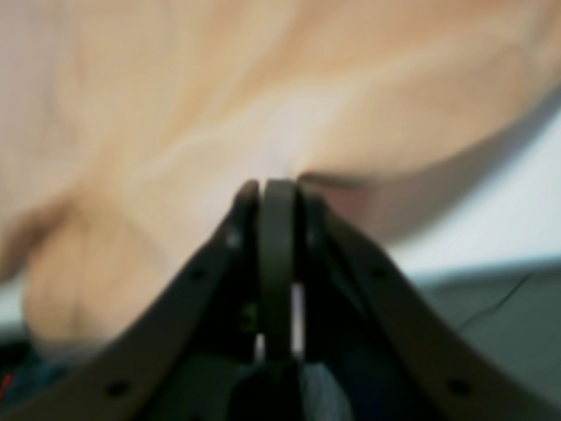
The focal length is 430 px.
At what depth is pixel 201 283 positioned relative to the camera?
0.081 m

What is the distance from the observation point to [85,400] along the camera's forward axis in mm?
55

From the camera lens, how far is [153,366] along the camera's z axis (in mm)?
61

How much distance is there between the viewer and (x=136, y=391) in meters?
0.056

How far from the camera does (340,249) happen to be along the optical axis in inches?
3.47

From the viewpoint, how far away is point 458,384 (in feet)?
0.184

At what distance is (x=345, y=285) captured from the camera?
82 mm
